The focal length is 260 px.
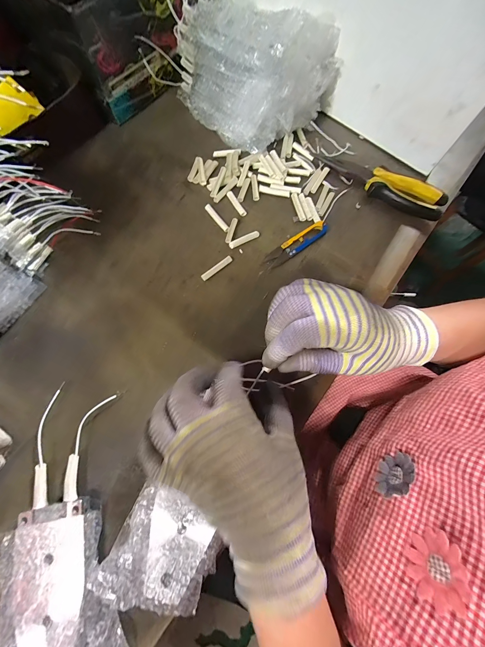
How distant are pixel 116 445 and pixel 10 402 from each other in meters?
0.120

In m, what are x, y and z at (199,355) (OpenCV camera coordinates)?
(-0.047, 0.035, 0.291)

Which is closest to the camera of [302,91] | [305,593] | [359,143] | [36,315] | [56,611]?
[305,593]

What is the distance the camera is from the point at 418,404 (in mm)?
243

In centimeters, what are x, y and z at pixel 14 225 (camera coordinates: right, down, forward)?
(-22.4, -9.7, 25.8)

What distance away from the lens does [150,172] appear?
36.8 cm

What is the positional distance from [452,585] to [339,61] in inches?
20.66

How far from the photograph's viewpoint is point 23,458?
0.835 feet

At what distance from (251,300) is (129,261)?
157mm

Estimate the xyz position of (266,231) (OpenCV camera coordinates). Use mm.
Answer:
(31, -121, 346)

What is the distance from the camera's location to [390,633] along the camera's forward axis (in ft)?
0.524

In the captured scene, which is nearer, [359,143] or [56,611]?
[56,611]

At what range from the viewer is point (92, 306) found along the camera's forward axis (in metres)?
0.305

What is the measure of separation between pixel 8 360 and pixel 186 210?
0.889 feet

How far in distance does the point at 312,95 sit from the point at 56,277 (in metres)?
0.404

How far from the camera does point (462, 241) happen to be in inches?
51.40

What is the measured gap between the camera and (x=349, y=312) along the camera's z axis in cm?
20.1

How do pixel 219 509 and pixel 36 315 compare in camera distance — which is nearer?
pixel 219 509

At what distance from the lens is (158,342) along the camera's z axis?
0.296m

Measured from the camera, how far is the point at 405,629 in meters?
0.158

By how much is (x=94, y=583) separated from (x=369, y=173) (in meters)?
0.522

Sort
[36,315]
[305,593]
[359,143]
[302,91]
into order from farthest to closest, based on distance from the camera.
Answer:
[359,143]
[302,91]
[36,315]
[305,593]

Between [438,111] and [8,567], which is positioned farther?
[438,111]
